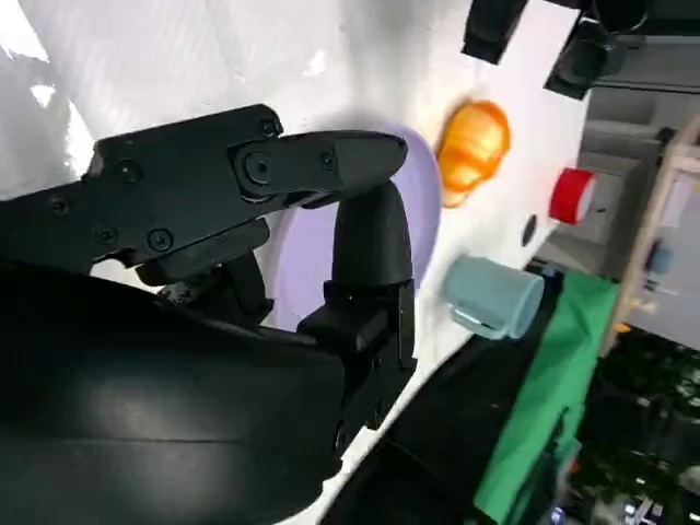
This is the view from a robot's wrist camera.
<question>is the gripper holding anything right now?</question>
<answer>no, it doesn't seem to be holding anything</answer>
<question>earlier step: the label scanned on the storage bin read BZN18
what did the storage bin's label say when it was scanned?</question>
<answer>BZN18</answer>
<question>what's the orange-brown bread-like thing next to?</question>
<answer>it's next to the purple plate.</answer>
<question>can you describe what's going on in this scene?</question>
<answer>a black robot gripper is reaching over a purple plate on a white table. around it there's an orange-brown item that looks like bread, a light teal mug and a red and white round object. there's green material by the table's edge and a cluttered room in the background.</answer>
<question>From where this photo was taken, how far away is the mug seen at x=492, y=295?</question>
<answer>Around 47.8 centimetres</answer>
